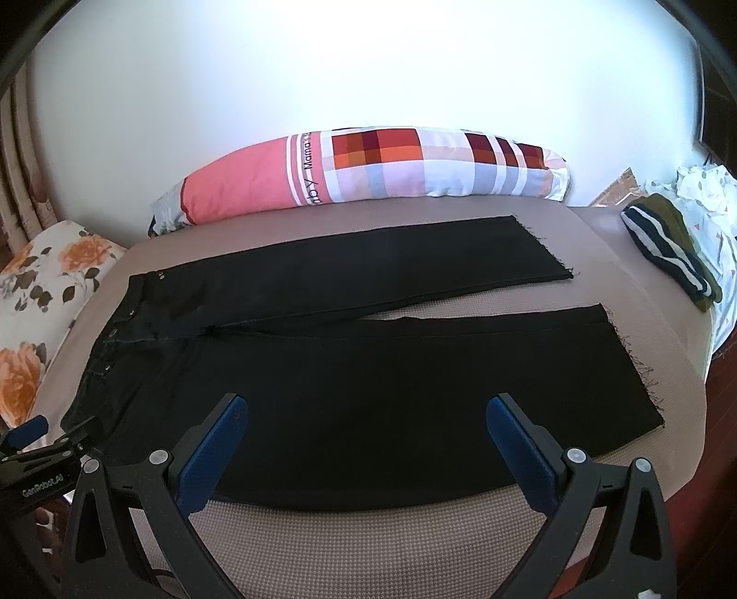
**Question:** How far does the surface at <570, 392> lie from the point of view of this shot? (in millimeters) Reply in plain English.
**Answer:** 221 millimeters.

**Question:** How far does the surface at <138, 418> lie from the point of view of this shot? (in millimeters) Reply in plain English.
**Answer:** 237 millimeters.

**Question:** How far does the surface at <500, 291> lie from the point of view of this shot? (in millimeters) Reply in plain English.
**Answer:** 336 millimeters.

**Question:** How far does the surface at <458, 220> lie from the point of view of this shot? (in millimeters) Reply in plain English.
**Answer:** 465 millimeters.

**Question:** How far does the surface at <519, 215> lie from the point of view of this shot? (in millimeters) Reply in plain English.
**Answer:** 479 millimeters.

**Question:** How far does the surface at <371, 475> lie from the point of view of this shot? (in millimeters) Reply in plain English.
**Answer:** 198 millimeters.

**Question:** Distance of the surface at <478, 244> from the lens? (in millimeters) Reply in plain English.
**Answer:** Roughly 407 millimeters from the viewpoint.

